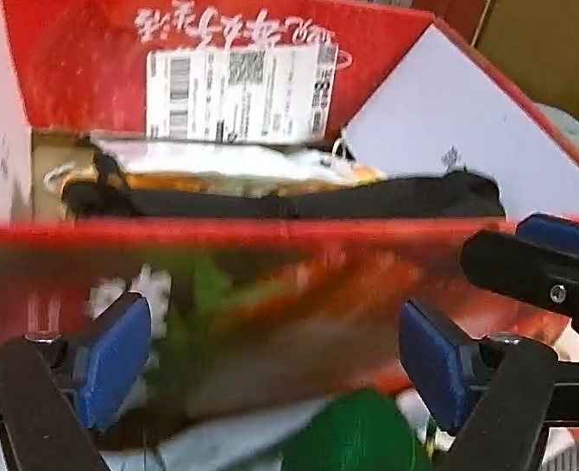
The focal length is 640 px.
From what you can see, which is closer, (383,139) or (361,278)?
(361,278)

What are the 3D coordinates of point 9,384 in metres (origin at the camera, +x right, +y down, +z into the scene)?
(-0.039, 0.022, 0.082)

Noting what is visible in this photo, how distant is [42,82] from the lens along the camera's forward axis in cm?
36.2

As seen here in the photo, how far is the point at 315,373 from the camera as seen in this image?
263 mm

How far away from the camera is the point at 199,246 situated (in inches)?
7.65

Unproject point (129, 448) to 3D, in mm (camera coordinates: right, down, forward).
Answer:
(-64, 88, 247)

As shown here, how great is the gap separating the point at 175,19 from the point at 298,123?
11.9 centimetres

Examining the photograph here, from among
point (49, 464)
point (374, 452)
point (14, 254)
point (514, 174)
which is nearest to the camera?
point (49, 464)

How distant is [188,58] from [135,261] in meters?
0.227

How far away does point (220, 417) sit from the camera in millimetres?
265

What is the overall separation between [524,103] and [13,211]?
281 millimetres

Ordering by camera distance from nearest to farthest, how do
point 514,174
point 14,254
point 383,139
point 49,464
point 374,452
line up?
point 49,464, point 14,254, point 374,452, point 514,174, point 383,139

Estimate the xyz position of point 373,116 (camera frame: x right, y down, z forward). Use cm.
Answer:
(5.9, -8.3, 44.6)

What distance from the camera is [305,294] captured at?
0.226 m

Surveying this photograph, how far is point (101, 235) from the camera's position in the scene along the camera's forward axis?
180mm

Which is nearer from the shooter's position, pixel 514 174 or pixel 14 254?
pixel 14 254

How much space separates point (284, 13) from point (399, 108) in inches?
4.07

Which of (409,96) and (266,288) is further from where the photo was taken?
(409,96)

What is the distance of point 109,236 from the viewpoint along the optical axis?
181 mm

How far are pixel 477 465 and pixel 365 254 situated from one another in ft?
0.508

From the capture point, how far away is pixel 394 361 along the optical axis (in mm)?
278

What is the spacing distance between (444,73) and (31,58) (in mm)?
262

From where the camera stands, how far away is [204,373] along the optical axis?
241 millimetres
